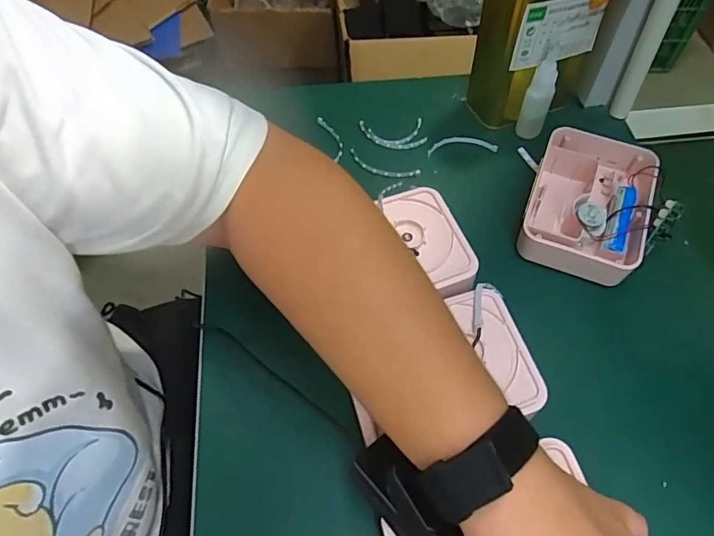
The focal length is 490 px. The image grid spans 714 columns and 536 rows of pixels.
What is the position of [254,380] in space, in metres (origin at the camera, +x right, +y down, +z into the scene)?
(-0.071, 0.080, 0.367)

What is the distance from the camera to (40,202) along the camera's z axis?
266 mm

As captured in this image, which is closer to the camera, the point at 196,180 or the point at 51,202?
the point at 51,202

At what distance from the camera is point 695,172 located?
2.134 feet

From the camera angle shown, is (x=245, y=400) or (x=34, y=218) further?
(x=245, y=400)

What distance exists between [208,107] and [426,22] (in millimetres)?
1333

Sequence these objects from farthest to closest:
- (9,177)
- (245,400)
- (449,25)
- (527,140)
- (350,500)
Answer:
(449,25)
(527,140)
(245,400)
(350,500)
(9,177)

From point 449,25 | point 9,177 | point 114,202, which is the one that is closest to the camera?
point 9,177

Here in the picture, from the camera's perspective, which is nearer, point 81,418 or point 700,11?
point 81,418

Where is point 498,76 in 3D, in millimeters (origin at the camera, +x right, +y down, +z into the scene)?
(158, -212, 510)

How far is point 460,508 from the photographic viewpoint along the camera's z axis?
0.681 ft

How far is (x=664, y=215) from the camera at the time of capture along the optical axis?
38.0cm

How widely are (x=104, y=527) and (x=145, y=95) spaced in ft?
0.949

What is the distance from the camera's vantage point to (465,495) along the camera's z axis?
0.206 metres

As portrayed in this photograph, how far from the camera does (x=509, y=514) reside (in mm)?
202

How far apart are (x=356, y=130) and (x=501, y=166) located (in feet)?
0.516

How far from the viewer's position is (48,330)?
1.000ft

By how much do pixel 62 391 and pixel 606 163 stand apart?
0.461 m

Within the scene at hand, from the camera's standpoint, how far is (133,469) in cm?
38.1

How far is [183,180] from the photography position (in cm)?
29.2

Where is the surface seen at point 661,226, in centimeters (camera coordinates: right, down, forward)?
(26.1, -3.5, 38.2)

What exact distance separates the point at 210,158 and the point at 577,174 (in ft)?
1.059

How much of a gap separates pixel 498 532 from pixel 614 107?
0.470m
